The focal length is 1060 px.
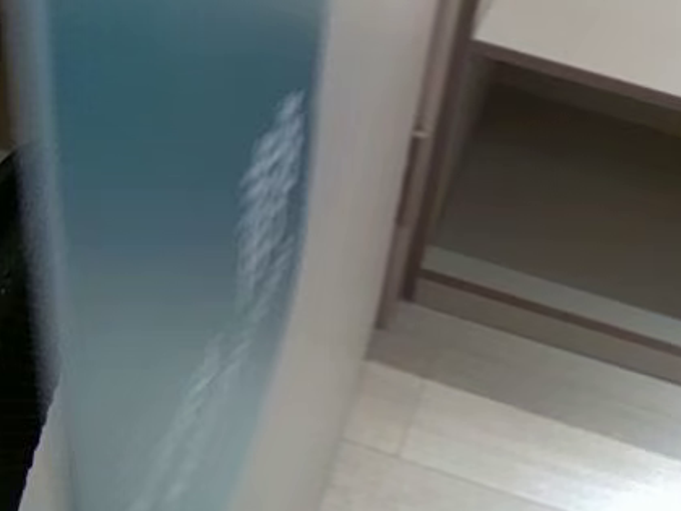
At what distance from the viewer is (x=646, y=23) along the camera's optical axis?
3.887ft

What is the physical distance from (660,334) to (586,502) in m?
0.23

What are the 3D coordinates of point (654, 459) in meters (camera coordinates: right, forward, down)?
(0.362, 1.206, 0.233)

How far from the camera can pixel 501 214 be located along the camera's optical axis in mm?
1418

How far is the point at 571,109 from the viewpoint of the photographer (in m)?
1.58

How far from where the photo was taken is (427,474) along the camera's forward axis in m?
1.17

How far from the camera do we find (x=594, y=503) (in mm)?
1164

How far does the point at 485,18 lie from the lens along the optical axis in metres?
1.16

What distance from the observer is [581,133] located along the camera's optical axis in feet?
5.08

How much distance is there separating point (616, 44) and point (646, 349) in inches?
14.70

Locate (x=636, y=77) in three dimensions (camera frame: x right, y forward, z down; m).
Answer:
(0.319, 1.106, -0.191)

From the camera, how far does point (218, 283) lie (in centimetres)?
14.8

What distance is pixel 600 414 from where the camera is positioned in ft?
4.08

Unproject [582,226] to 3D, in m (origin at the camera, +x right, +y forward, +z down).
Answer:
(0.330, 1.411, -0.040)
